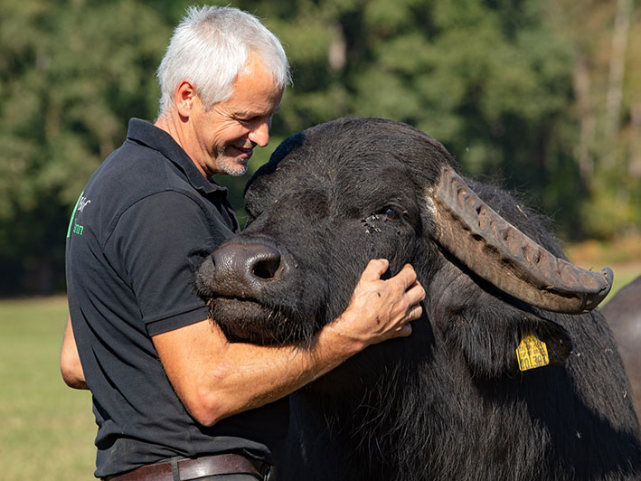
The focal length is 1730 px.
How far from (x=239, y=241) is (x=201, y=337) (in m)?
0.41

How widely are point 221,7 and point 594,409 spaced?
2749 mm

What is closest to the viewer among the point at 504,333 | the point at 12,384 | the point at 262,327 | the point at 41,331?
the point at 262,327

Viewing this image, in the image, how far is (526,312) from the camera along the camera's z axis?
25.4 ft

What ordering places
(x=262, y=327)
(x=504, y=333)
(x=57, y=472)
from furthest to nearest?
(x=57, y=472), (x=504, y=333), (x=262, y=327)

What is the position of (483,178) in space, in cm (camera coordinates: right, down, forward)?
(99, -38, 1053)

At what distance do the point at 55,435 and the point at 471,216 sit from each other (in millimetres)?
16320

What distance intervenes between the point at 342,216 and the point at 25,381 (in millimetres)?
27145

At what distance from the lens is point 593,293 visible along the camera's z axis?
288 inches

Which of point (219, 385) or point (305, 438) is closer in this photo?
point (219, 385)

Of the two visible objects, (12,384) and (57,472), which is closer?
(57,472)

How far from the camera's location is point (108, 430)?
7.03 m

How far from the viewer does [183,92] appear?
7.41 meters

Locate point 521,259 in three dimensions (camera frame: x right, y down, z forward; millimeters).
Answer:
(856, 79, 7375)

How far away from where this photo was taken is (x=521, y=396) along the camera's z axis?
8.09 m

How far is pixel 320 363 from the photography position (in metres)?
6.81

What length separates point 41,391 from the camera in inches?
1237

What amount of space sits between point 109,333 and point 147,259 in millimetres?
557

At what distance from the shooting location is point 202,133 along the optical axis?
7.48 metres

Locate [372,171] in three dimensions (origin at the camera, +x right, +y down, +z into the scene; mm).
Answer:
(227, -305, 7629)

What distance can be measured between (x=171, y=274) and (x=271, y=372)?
542mm

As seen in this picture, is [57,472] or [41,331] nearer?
[57,472]

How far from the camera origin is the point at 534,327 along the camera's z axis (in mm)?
7637
